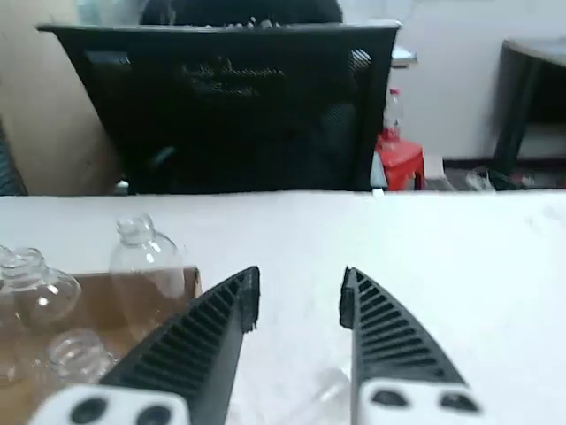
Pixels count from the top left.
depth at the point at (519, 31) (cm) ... 171
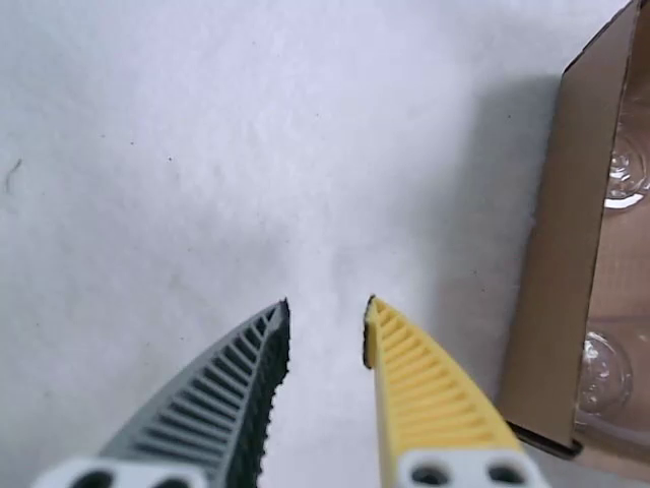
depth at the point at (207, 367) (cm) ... 10
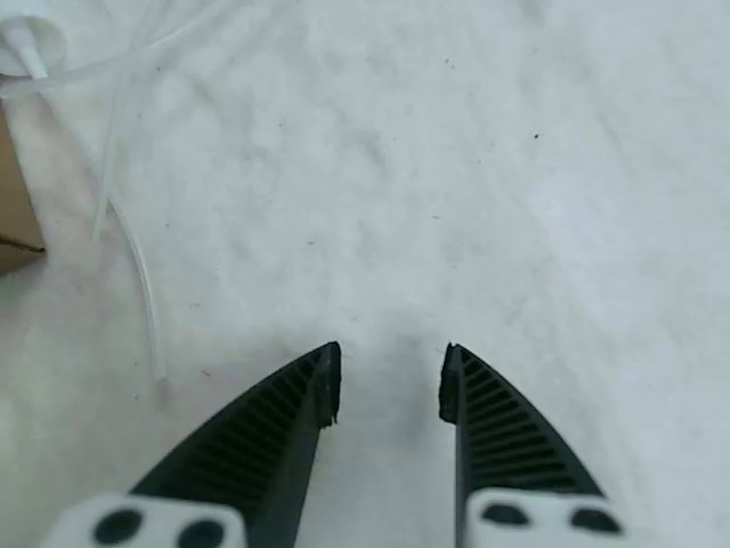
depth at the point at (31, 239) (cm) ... 17
